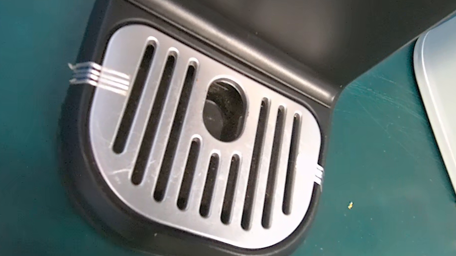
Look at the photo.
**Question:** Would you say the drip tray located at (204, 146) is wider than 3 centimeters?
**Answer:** Yes.

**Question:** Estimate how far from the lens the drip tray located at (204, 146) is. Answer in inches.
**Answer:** Approximately 5.3 inches.

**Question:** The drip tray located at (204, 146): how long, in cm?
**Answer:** Approximately 9.9 centimeters.

